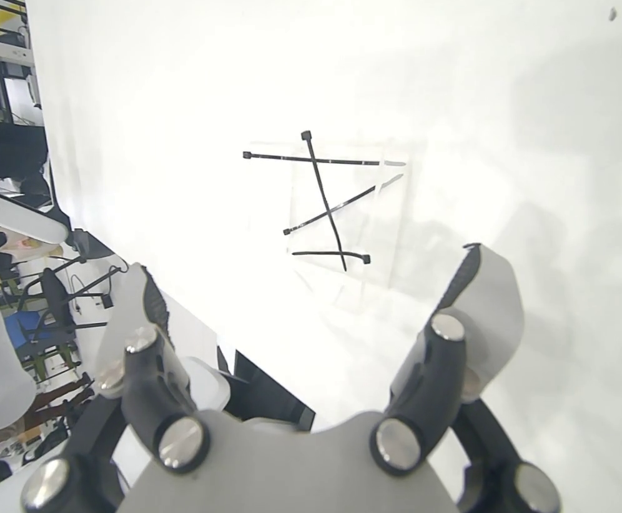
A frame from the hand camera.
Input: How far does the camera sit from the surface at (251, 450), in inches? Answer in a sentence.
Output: From the lens, the surface at (251, 450) is about 2.4 inches away.
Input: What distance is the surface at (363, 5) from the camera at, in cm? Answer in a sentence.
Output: The distance between the lens and the surface at (363, 5) is 15.9 centimetres.
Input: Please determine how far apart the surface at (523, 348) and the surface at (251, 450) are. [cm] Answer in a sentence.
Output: The straight-line distance between the surface at (523, 348) and the surface at (251, 450) is 15.4 centimetres.
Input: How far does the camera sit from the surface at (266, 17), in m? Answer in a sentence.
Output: Seen from the camera, the surface at (266, 17) lies at a depth of 0.196 metres.
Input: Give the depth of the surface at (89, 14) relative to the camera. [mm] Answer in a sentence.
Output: The surface at (89, 14) appears at a camera distance of 336 millimetres.
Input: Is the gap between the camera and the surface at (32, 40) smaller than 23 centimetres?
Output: no
